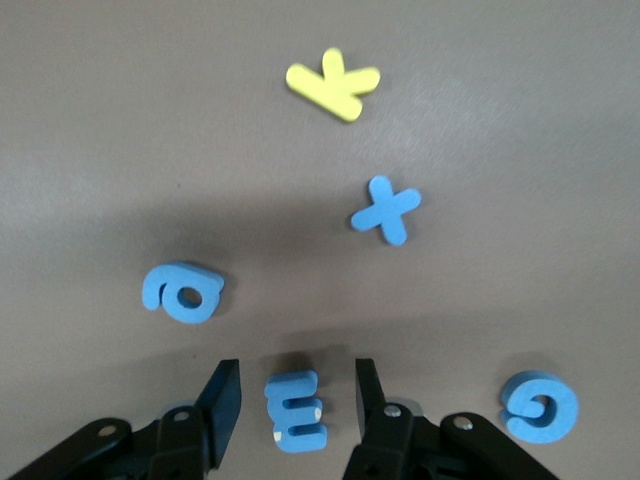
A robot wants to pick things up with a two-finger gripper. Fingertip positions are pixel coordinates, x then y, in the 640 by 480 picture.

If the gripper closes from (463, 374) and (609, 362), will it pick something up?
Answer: No

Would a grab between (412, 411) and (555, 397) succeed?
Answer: No

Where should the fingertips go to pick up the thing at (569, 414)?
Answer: [[489, 444], [584, 368]]

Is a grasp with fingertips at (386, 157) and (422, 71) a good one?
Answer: No

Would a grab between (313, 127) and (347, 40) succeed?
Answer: Yes

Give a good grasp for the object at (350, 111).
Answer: [[306, 131], [358, 33]]

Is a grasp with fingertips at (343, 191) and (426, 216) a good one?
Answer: Yes

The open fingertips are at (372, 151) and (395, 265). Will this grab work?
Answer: Yes

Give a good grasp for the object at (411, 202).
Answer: [[335, 187], [435, 229]]

